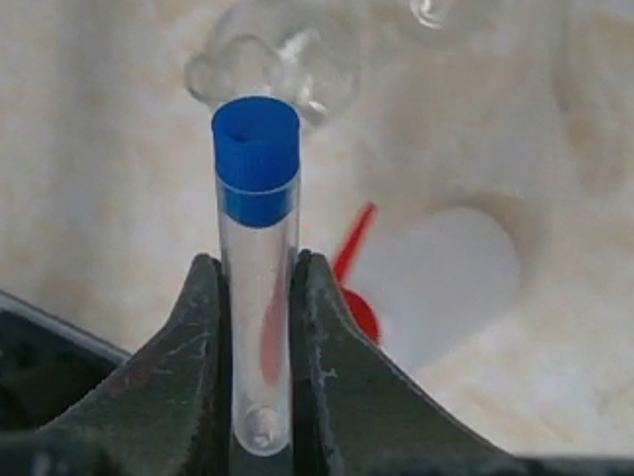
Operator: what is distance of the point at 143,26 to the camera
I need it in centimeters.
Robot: about 52.2 centimeters
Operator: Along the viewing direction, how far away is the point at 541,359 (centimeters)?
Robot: about 41.5 centimeters
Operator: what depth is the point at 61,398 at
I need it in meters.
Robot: about 0.587 meters
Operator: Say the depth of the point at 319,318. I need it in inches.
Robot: about 4.4 inches
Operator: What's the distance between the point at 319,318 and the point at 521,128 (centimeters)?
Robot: about 30.5 centimeters
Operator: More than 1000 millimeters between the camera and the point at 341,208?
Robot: no
